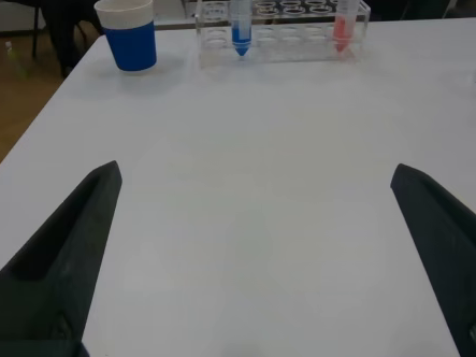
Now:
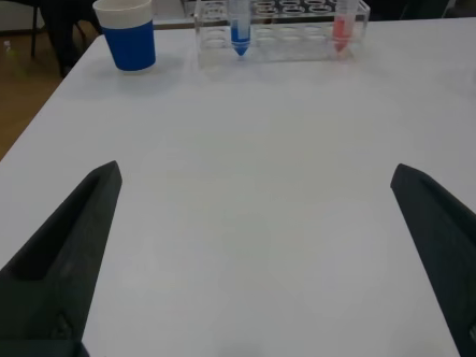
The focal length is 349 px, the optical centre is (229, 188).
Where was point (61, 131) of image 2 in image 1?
[63, 131]
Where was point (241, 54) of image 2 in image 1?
[242, 54]
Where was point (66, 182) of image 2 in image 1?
[67, 182]
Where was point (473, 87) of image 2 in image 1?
[473, 87]
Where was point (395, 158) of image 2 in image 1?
[395, 158]
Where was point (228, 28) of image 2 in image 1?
[229, 28]
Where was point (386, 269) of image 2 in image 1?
[386, 268]
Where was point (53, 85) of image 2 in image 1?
[54, 85]
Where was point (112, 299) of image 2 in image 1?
[113, 298]
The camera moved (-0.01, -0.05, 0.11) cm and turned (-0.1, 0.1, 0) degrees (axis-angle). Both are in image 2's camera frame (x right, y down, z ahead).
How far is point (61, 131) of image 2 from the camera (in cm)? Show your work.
Same point in image 1: (63, 131)
Lens distortion: small
Corrected for the turn = (63, 131) rotated by (0.1, -0.1, 0) degrees = (62, 130)
Shift in x = 62 - 61 = 1 px, too small to triangulate
Estimated depth ~ 40.0 cm
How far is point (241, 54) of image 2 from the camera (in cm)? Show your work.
Same point in image 1: (242, 54)
Lens distortion: small
Corrected for the turn = (242, 54) rotated by (0.1, -0.1, 0) degrees = (241, 53)
Shift in y = 53 - 54 = -1 px, too small to triangulate
Estimated depth ~ 51.4 cm
